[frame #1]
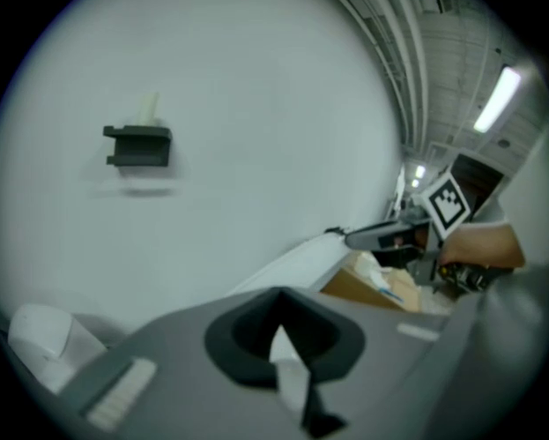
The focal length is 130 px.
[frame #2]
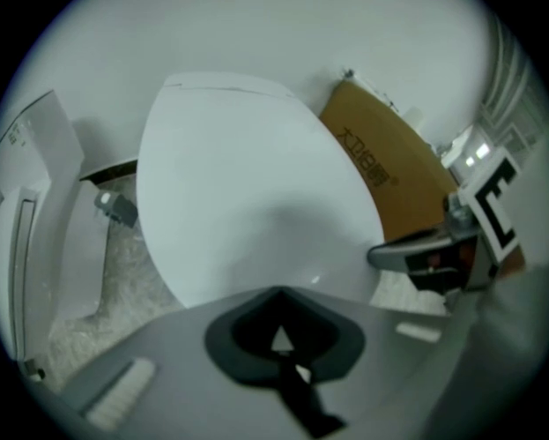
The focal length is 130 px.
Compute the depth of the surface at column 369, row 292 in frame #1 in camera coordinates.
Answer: 513 mm
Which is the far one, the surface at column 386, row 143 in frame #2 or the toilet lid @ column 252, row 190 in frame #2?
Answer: the surface at column 386, row 143 in frame #2
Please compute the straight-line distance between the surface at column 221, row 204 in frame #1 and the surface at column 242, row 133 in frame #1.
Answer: 267 mm
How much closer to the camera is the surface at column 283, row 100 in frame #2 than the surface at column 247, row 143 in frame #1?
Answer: 140 mm
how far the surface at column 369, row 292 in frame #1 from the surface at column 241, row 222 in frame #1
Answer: 697 mm
